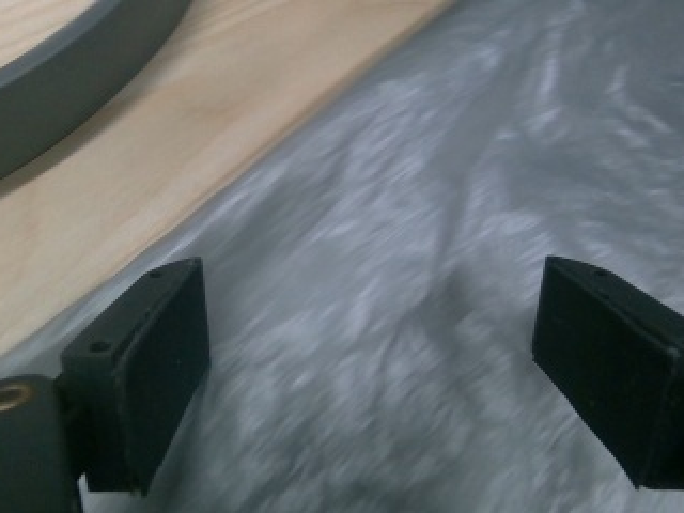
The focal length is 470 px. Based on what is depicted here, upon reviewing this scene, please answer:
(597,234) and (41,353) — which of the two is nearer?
(41,353)

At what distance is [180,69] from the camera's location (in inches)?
5.25

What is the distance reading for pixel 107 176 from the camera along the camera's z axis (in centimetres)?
11.8

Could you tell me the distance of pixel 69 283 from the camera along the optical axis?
0.11 metres

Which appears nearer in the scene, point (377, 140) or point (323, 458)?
point (323, 458)

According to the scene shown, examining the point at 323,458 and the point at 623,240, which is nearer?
the point at 323,458

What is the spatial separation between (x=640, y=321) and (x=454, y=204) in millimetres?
65

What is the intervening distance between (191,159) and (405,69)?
7.2 centimetres

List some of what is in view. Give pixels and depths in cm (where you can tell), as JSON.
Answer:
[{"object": "wooden table", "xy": [140, 161], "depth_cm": 12.1}, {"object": "grey ring", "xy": [3, 118]}]

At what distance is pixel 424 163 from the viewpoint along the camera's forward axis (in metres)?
0.14

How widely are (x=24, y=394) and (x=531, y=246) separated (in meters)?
0.12

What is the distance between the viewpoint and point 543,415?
11.4 cm

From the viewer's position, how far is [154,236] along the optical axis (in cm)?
11.4

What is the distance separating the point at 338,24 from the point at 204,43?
0.04 meters

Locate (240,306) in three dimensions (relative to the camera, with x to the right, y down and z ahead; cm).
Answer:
(-2.5, 1.2, 11.1)

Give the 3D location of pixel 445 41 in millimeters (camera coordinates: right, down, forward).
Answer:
(34, -71, 153)

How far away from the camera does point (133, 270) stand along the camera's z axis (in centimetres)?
11.0

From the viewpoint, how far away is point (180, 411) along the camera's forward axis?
78 mm
